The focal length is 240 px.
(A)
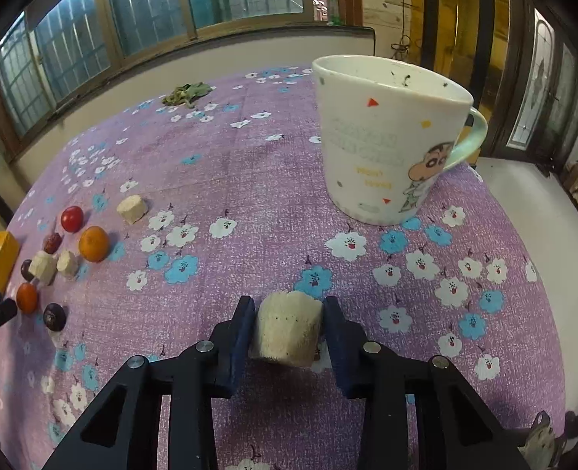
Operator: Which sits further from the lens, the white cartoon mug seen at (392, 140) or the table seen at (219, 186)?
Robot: the table
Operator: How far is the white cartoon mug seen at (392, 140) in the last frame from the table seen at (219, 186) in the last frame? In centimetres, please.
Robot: 15.2 centimetres
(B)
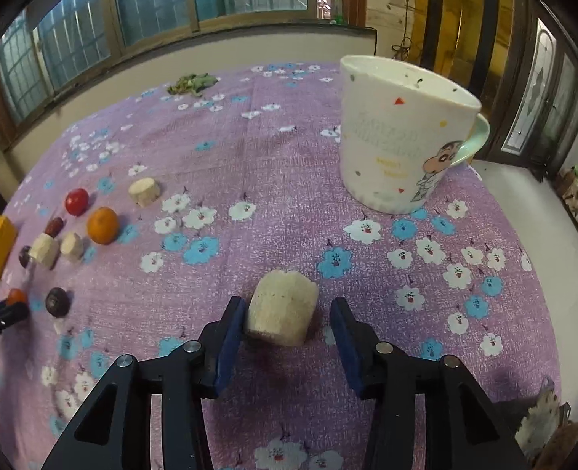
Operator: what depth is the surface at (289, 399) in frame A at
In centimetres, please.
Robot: 9.8 centimetres
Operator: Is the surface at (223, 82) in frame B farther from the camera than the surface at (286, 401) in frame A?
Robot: yes
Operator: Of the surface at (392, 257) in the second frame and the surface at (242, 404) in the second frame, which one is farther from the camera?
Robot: the surface at (392, 257) in the second frame
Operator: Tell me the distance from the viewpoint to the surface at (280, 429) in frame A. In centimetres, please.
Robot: 8.8 centimetres
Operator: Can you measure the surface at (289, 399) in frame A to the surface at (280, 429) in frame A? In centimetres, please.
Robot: 1.8 centimetres
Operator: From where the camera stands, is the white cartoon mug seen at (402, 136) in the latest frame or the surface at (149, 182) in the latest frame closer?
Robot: the white cartoon mug seen at (402, 136) in the latest frame
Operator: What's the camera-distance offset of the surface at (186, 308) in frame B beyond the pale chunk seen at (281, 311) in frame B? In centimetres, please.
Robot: 2.8 centimetres
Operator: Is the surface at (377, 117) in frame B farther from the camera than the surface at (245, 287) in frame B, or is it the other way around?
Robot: the surface at (245, 287) in frame B
